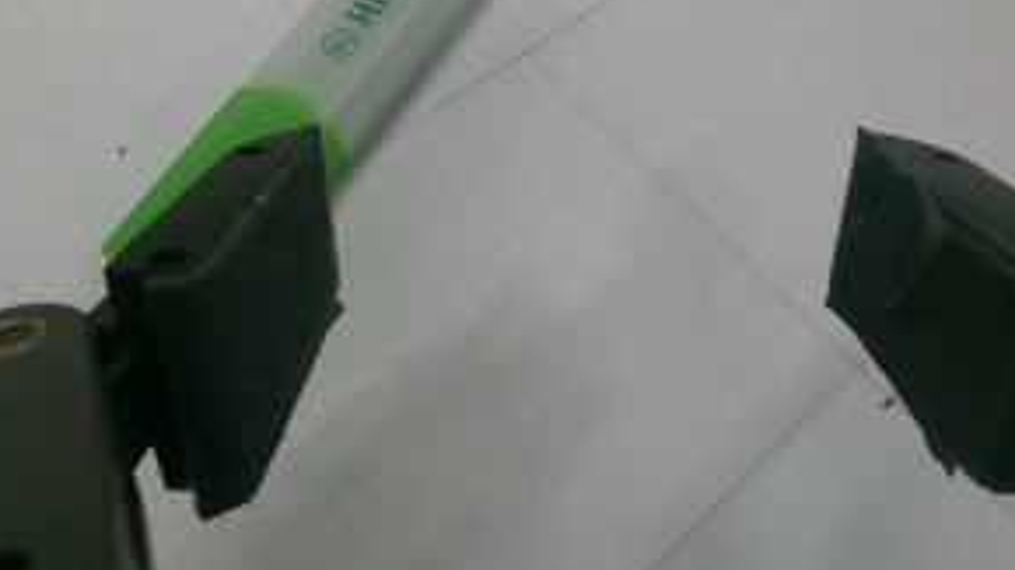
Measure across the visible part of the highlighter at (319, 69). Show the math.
Actual size ≈ 2.5 cm
Opposite edges: (284, 39), (382, 125)
Size in pixels = sqrt((382 - 284)^2 + (125 - 39)^2) = 130 px
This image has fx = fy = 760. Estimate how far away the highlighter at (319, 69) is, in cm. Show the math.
Distance = focal length * actual size / size in pixels = 760 * 2.5 / 130 = 14.6 cm
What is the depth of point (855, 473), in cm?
12.7
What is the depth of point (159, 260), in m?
0.077
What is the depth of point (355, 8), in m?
0.150
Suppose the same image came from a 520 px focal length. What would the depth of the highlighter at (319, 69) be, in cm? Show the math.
Distance = focal length * actual size / size in pixels = 520 * 2.5 / 130 = 10.0 cm
